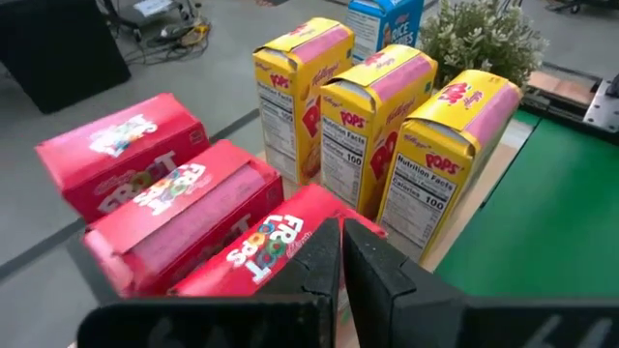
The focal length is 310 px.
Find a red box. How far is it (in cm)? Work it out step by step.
Location: (186, 217)
Edges: (107, 273), (267, 166)
Span in pixels = sqrt((267 - 107)**2 + (273 - 166)**2) = 192 px
Actual span ~ 7.1 cm
Distance from the camera = focal length * actual span / span in pixels = 310 * 7.1 / 192 = 11.5 cm
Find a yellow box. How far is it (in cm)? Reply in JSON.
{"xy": [372, 95], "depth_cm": 17.1}
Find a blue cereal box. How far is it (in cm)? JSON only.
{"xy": [381, 19], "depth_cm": 26.6}
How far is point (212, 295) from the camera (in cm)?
10.1
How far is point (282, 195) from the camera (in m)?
0.146
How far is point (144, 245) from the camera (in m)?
0.113
